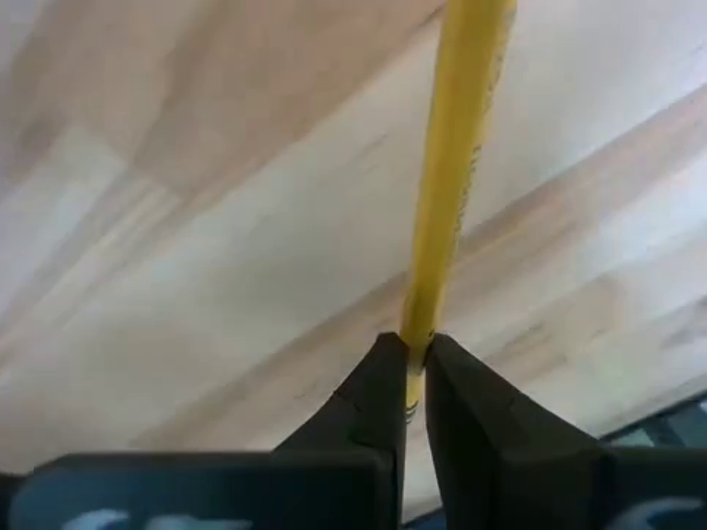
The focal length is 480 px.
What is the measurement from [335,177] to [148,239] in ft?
0.137

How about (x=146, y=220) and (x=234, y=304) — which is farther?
(x=234, y=304)

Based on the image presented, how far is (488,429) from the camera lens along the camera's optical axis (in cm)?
6.2

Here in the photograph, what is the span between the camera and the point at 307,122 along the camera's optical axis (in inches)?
3.63

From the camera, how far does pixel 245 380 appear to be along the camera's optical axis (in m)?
0.151

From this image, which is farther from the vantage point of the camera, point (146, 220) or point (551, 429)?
point (146, 220)

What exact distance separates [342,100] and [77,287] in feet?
0.233

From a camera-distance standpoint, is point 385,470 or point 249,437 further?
point 249,437

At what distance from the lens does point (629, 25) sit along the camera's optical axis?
94 mm

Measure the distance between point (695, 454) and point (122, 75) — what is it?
8.9 centimetres

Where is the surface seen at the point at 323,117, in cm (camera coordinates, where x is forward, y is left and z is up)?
(9.2, 0.6, 2.8)

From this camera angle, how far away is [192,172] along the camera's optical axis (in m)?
0.094

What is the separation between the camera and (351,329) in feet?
0.478

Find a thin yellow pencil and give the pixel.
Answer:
[452,162]

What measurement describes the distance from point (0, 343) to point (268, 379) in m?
0.071

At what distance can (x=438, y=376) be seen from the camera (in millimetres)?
82

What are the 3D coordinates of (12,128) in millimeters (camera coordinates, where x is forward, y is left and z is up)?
(80, 56, 22)

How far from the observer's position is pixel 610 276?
0.163 meters
